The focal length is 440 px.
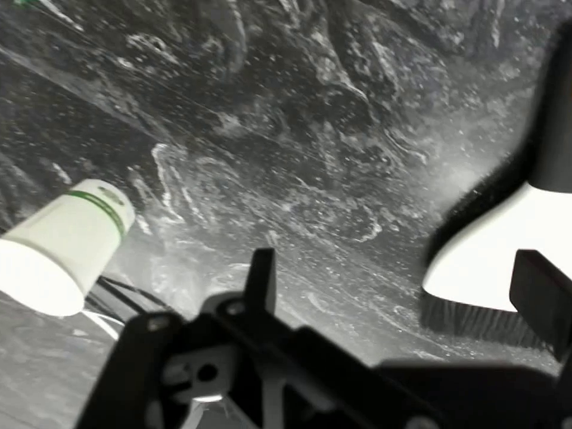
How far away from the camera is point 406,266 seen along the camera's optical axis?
0.396 m

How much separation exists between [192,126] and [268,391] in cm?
30.6

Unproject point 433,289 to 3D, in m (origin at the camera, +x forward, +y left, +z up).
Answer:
(0.401, -0.138, -0.070)

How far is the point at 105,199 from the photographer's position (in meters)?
0.431

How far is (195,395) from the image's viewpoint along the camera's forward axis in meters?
0.116

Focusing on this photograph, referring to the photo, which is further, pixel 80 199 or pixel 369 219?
pixel 80 199

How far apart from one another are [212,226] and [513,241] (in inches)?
10.82

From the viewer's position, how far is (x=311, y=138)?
0.343m

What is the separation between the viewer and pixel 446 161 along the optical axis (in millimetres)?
319

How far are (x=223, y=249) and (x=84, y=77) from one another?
0.202 meters

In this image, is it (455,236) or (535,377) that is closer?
(535,377)

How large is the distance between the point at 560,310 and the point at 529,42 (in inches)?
7.76

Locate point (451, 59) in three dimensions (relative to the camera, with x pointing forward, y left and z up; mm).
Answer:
(275, -106, 99)

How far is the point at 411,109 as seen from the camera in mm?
304

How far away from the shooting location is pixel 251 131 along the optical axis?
1.170 ft

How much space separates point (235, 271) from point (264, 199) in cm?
11.5

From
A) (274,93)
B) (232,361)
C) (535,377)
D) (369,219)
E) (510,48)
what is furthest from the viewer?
(369,219)

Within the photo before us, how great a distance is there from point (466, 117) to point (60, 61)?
1.056 feet

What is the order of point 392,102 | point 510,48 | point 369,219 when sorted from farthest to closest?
point 369,219 → point 392,102 → point 510,48

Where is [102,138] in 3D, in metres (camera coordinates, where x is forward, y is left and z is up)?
(0.411, 0.167, 0.070)

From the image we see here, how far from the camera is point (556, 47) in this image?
25.3cm

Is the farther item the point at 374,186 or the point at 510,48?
the point at 374,186

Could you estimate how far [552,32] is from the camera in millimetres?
249
